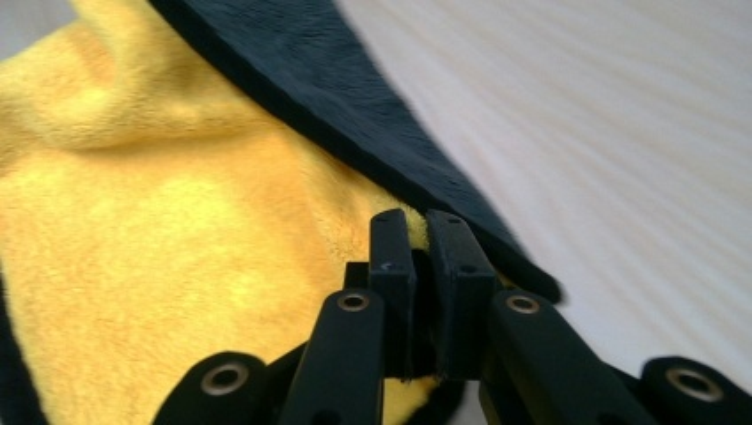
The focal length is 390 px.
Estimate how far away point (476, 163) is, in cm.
16.7
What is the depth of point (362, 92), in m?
0.186
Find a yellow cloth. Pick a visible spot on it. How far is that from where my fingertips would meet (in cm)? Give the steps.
Where the fingertips would meet: pixel (405, 234), depth ≈ 11.2 cm
Yellow cloth: pixel (183, 216), depth ≈ 14.7 cm
Forward = object depth − fingertip depth = 14.7 − 11.2 = 3.5 cm
Right of the fingertips ≈ -8.2 cm
Down from the fingertips ≈ -0.5 cm
Straight-line distance = √(forward² + right² + down²) = √(3.5² + (-8.2)² + (-0.5)²) = 8.9 cm
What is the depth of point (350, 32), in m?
0.207
